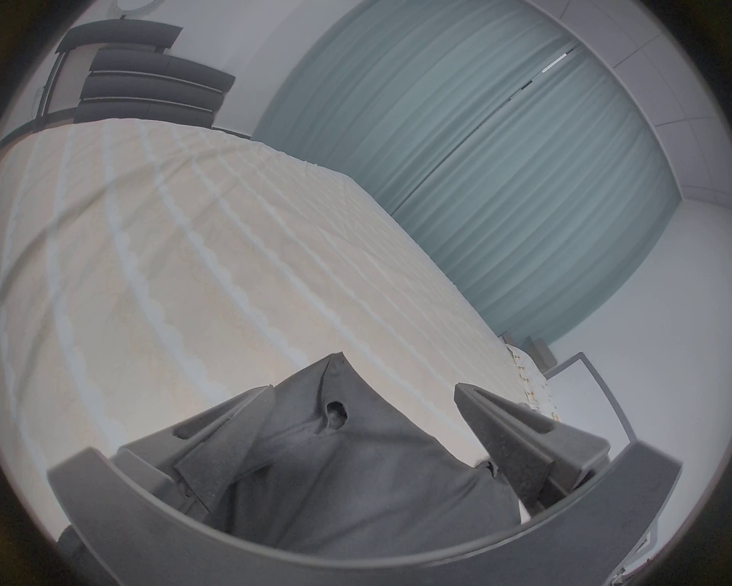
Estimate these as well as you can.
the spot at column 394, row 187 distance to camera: 1278 millimeters.
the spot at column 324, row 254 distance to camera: 331 millimeters.
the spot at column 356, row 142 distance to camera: 1236 millimeters.
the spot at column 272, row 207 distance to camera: 312 millimeters.
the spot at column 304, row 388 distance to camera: 159 millimeters.
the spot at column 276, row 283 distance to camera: 220 millimeters.
